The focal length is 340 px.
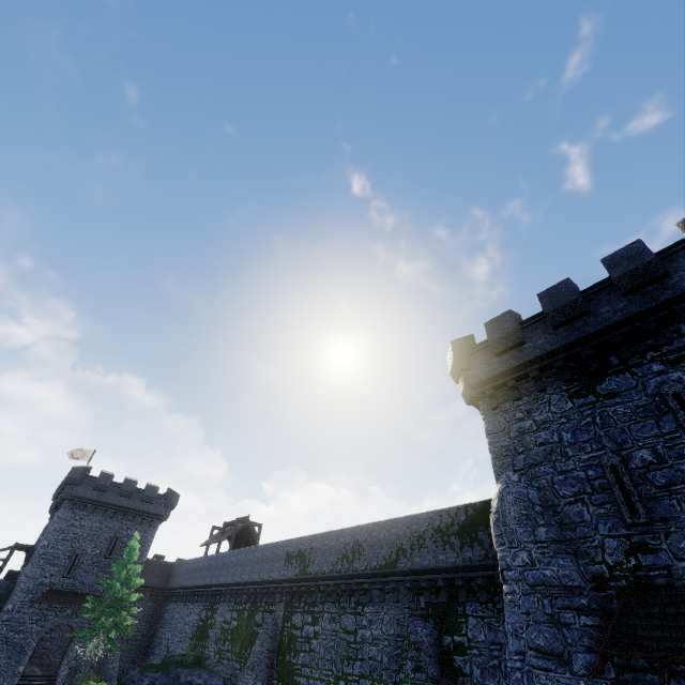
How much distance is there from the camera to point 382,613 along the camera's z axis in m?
17.9

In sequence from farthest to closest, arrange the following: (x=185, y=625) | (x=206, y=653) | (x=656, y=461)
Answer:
1. (x=185, y=625)
2. (x=206, y=653)
3. (x=656, y=461)

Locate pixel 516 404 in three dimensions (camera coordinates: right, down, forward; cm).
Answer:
(729, 258, 1435)

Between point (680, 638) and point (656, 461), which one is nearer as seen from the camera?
point (680, 638)

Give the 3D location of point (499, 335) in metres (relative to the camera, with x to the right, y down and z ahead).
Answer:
(7.07, -0.31, 15.45)

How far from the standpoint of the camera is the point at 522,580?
10.7m

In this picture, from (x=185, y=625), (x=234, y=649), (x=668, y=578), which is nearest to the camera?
(x=668, y=578)

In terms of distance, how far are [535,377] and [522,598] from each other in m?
7.67

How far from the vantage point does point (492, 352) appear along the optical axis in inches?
627

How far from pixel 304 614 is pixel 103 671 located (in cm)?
2556

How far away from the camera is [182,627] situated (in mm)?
33156

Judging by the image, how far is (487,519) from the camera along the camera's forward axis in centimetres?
1559

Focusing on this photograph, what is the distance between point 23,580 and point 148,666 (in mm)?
17600

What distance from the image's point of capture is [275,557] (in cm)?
2633

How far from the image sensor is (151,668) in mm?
23281

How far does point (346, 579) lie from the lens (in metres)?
20.3

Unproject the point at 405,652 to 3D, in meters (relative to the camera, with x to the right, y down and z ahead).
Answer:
(2.78, 13.75, 15.20)

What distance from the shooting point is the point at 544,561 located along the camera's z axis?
10.7m

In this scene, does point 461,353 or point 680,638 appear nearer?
point 680,638

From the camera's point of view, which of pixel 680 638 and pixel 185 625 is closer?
pixel 680 638

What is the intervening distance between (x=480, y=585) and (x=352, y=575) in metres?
8.02

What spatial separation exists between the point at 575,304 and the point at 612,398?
382 cm

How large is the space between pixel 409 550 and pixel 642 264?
1641cm
